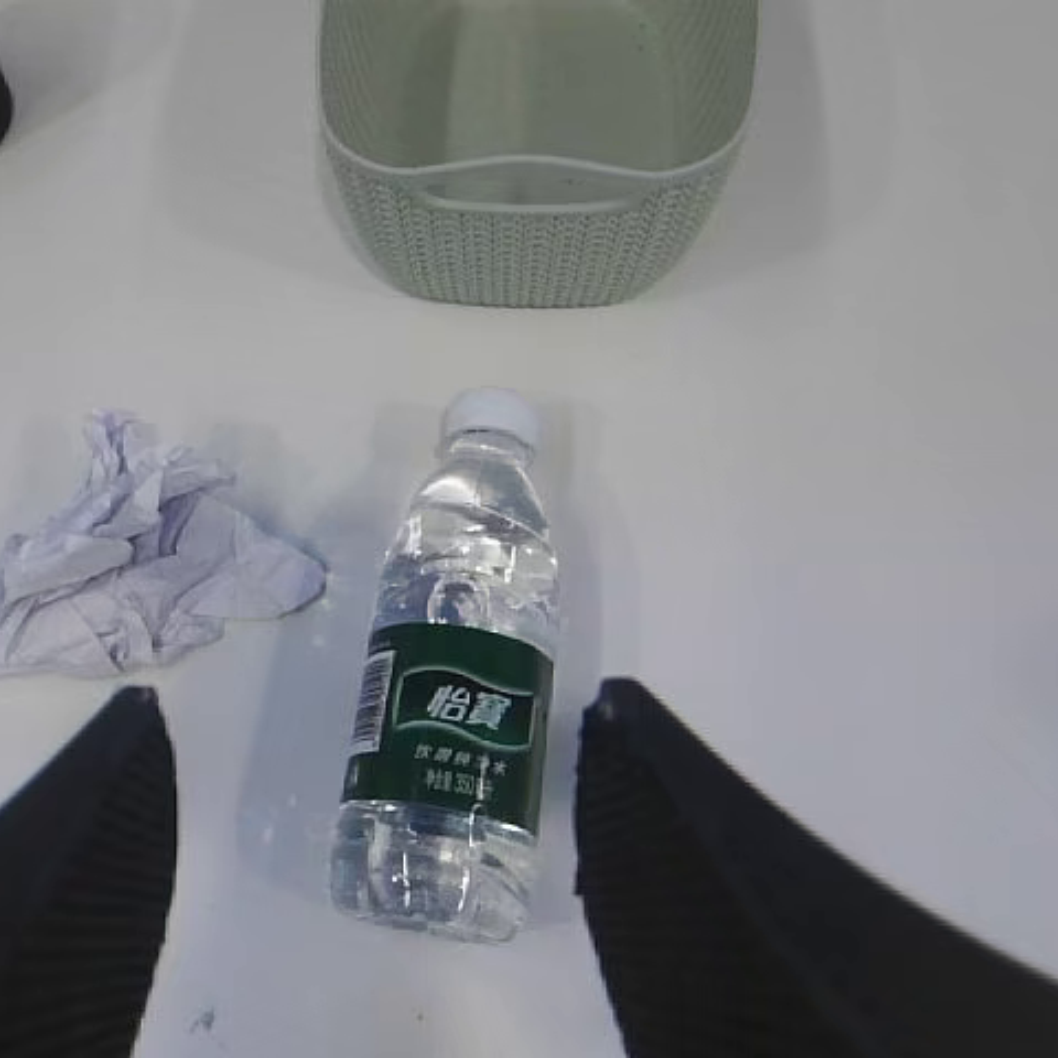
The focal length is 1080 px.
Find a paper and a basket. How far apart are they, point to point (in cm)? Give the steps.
Paper: pixel (122, 587), depth: about 37.2 cm
Basket: pixel (532, 223), depth: about 37.4 cm
Offset across the image: about 18.9 cm
Depth offset = 37.4 - 37.2 = 0.2 cm
Total distance = sqrt(offset across the image^2 + depth offset^2) = sqrt(18.9^2 + 0.2^2) = 18.9 cm
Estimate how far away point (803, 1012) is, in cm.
6.3
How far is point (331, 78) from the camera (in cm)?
40.1
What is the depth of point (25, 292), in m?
0.469
